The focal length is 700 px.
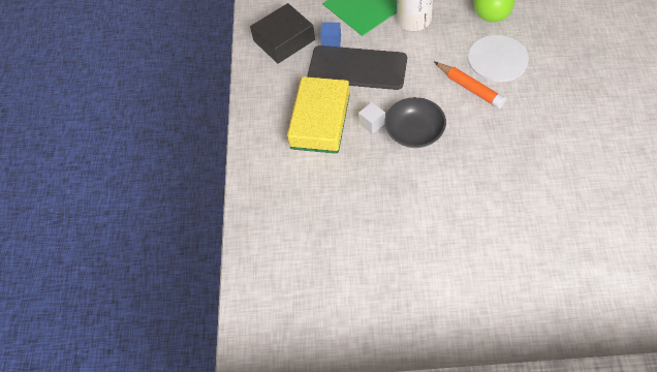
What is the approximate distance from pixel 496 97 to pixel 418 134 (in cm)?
12.2

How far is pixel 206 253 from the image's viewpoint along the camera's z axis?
1.60 metres

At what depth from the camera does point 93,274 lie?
1594 millimetres

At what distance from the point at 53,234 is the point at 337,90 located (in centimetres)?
97.7

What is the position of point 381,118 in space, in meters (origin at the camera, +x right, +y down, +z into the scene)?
(0.073, -0.093, 0.957)

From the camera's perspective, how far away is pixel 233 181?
37.23 inches

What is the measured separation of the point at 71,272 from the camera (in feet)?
5.25

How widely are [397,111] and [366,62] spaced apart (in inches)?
4.13

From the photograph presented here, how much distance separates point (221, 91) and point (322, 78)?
2.871 feet

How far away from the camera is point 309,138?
3.067ft

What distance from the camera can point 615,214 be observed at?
87.3 cm

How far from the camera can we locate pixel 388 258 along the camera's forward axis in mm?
867

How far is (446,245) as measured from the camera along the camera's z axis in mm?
870

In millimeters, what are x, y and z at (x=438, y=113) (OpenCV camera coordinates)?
(152, -100, 956)
